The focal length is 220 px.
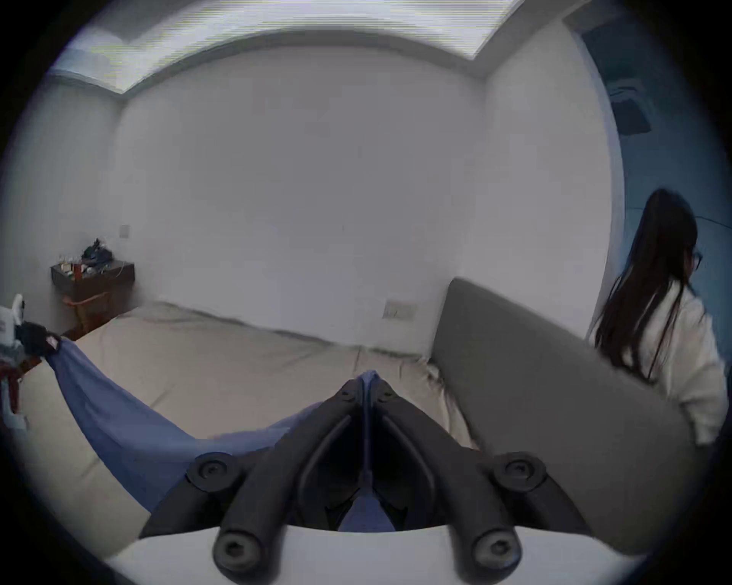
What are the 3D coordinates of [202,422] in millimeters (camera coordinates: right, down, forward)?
(-526, 418, 483)

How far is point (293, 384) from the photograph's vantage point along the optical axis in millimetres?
819

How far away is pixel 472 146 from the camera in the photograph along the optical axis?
99.3 centimetres

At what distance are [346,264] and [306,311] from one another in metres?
0.351

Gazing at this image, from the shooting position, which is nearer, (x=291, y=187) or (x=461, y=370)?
(x=461, y=370)

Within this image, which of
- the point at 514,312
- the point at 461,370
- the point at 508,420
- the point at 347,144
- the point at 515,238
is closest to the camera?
the point at 508,420

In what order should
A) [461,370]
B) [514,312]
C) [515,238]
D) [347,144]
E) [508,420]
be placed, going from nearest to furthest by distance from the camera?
[508,420], [514,312], [515,238], [461,370], [347,144]

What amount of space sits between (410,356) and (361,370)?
35.9cm

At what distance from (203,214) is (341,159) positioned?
2.859 ft

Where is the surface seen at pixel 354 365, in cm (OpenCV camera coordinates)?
(-5.8, 36.8, 106.7)

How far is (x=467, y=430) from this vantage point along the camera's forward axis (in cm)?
68.1

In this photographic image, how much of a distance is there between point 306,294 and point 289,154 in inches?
30.84

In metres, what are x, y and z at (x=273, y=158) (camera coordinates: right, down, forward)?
(-0.502, -0.734, 0.966)

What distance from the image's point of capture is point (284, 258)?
1113 mm

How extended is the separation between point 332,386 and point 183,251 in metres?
1.230

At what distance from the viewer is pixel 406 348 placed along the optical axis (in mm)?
1292

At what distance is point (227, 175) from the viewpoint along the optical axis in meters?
0.964

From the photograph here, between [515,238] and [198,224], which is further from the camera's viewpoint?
[198,224]

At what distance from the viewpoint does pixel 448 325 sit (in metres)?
1.091

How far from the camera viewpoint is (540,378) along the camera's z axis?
0.438 metres

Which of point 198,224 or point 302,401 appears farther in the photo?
point 198,224

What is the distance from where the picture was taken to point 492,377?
2.141 ft

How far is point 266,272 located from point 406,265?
2.540 ft
